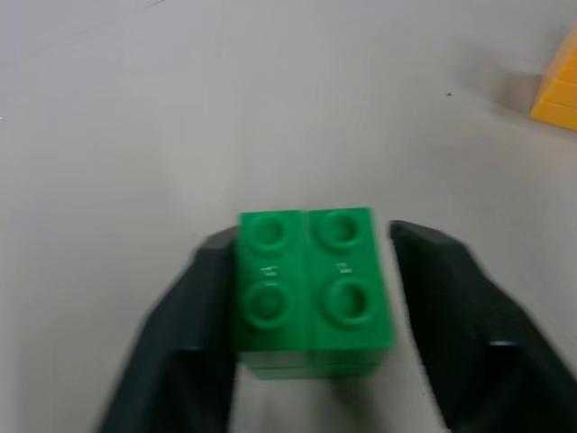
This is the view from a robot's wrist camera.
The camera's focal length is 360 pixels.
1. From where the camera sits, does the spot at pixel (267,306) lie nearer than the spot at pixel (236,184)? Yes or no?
Yes.
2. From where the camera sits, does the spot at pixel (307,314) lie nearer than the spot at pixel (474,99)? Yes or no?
Yes.
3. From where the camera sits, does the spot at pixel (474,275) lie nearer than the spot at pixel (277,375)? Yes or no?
Yes.
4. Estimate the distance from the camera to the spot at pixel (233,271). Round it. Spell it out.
Eight centimetres.
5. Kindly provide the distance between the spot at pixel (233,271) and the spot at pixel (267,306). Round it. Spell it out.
One centimetre.
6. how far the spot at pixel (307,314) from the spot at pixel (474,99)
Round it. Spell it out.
Thirteen centimetres.
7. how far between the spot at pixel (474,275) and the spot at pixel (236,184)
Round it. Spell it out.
Nine centimetres.
